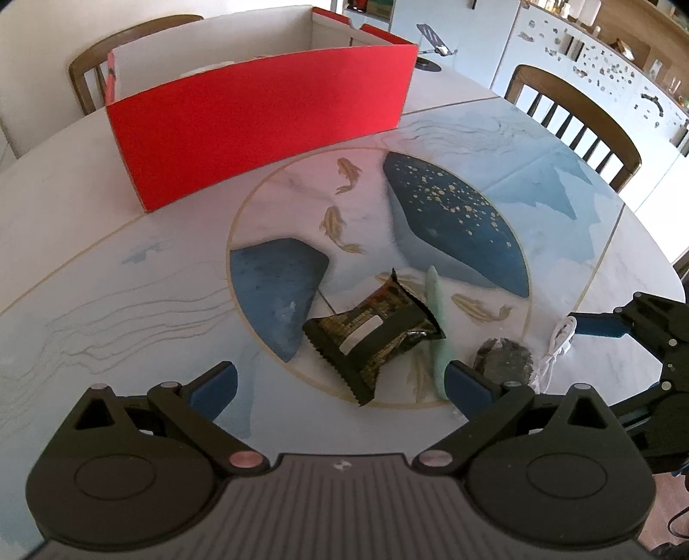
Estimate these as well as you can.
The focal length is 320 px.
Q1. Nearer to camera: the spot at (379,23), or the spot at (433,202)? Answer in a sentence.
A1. Comparing the spot at (379,23) and the spot at (433,202), the smaller distance from the camera belongs to the spot at (433,202).

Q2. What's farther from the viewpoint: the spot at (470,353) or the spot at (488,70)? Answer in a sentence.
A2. Of the two, the spot at (470,353) and the spot at (488,70), the farther is the spot at (488,70).

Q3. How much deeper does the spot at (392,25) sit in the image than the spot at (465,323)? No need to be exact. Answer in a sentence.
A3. The range offset of the spot at (392,25) beyond the spot at (465,323) is 1706 millimetres.

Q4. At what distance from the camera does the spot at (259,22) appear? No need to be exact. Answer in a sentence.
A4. The distance between the lens and the spot at (259,22) is 298 millimetres.

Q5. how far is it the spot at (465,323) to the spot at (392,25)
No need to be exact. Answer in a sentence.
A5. The actual distance between the spot at (465,323) and the spot at (392,25) is close to 2750 millimetres.

